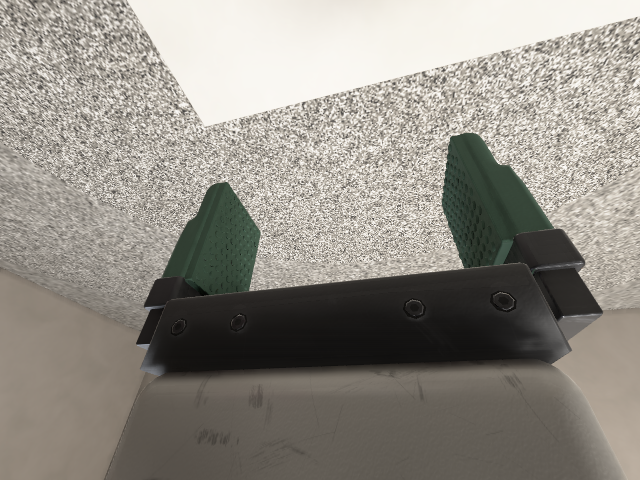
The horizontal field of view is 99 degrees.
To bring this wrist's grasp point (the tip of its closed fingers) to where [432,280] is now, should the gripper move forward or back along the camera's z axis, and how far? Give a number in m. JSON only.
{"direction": "back", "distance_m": 0.066}

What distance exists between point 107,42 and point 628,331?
4.222 m

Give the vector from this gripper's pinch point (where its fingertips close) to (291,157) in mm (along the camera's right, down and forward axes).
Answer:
(-153, -395, 1251)

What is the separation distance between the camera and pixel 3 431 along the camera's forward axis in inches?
86.40

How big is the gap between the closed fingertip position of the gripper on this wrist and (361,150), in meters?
1.294

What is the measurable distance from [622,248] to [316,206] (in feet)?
7.056

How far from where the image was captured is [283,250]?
2.015 meters

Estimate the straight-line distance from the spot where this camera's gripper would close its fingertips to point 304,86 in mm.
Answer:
344

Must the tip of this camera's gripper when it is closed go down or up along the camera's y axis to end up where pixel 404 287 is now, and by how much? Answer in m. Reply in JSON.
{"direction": "down", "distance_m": 0.033}

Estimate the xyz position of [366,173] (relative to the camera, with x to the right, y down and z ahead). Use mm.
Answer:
(247, -353, 1446)

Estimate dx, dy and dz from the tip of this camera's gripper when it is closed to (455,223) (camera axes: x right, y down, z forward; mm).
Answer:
(48, 15, -16)

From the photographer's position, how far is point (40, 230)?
6.241 ft

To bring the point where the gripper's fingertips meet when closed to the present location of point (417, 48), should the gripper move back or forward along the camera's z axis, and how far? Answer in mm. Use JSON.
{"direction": "forward", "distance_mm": 233}

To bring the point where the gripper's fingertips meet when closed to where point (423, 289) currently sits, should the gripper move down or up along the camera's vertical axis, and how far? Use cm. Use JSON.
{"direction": "down", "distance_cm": 3.4}

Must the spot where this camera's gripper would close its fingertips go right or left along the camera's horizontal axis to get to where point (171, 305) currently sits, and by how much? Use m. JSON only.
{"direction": "left", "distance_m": 0.051}

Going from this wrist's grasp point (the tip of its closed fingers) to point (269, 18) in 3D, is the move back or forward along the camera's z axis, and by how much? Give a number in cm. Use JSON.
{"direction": "forward", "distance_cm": 21.2}

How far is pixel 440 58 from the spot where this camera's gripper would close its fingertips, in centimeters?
36.5

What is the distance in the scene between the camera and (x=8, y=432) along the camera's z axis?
222.1 cm

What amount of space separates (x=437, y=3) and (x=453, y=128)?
1.047 meters

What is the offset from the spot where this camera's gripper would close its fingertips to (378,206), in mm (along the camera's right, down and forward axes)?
(342, -179, 1506)
